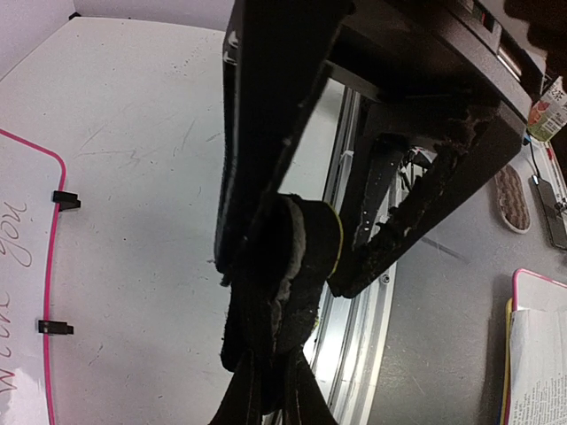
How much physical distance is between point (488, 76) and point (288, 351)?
3.73 inches

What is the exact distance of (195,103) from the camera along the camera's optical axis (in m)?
0.438

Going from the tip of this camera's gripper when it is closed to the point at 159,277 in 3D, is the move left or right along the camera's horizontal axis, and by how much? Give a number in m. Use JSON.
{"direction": "left", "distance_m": 0.127}

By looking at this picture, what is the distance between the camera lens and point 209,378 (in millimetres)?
263

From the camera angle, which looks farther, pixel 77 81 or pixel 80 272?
pixel 77 81

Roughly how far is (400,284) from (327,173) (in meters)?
0.175

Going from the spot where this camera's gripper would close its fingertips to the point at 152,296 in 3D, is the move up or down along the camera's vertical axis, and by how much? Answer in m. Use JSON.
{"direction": "down", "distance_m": 0.043}

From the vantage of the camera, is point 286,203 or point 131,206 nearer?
point 286,203

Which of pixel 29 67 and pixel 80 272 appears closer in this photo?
pixel 80 272

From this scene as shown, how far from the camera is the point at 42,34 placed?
1.668 feet

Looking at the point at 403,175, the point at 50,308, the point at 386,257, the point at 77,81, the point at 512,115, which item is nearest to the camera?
the point at 512,115

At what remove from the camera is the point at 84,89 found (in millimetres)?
427

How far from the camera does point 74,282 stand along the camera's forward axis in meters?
0.283

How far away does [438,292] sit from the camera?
330 millimetres

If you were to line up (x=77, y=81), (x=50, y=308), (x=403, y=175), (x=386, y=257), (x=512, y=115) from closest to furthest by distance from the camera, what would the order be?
(x=512, y=115)
(x=386, y=257)
(x=50, y=308)
(x=403, y=175)
(x=77, y=81)

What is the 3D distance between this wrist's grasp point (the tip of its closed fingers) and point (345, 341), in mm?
228

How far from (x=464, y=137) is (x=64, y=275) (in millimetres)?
378

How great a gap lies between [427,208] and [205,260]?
0.277m

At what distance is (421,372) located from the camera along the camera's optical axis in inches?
11.03

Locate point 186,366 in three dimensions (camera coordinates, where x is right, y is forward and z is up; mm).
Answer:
(-89, 265, -159)

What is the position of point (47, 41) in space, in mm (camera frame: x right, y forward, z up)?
(-542, 497, 394)

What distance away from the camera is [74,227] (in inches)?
12.33

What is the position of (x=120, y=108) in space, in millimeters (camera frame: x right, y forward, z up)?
(-243, 414, 155)

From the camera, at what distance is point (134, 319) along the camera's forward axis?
0.278 m

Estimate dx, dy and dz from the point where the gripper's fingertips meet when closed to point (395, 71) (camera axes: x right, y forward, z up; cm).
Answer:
(4.3, 0.3, 10.1)

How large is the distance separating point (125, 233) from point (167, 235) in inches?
2.07

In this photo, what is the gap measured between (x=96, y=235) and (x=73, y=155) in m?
0.140
